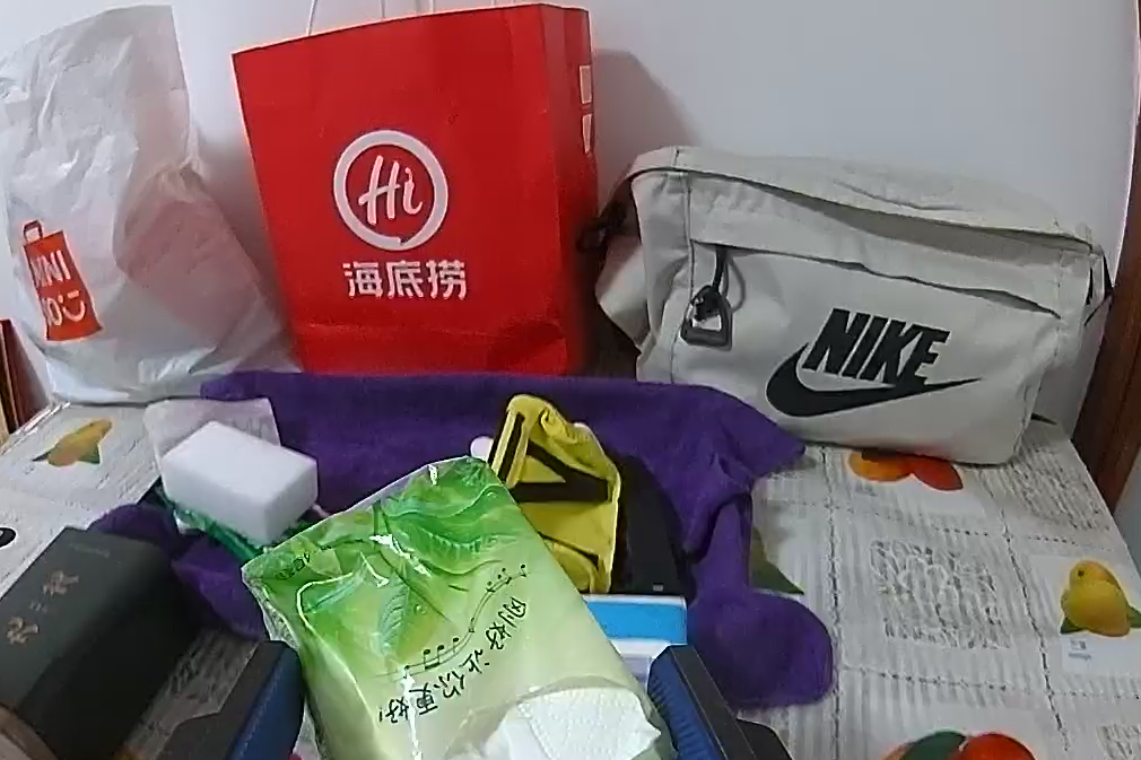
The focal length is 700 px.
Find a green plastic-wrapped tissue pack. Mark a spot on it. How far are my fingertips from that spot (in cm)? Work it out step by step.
Where the fingertips would meet: pixel (483, 669), depth ≈ 12.9 cm
Green plastic-wrapped tissue pack: pixel (484, 726), depth ≈ 9.9 cm
Forward = object depth - fingertip depth = 9.9 - 12.9 = -3.0 cm
Right of the fingertips ≈ 0.0 cm
Down from the fingertips ≈ 0.0 cm
Total distance = √(forward² + right² + down²) = √((-3.0)² + 0.0² + 0.0²) = 3.0 cm
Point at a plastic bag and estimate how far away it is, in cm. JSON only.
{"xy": [138, 293], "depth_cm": 46.5}
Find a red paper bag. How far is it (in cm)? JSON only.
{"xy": [420, 150], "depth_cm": 41.8}
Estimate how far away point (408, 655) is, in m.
0.110
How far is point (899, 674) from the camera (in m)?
0.277
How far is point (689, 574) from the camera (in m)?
0.331
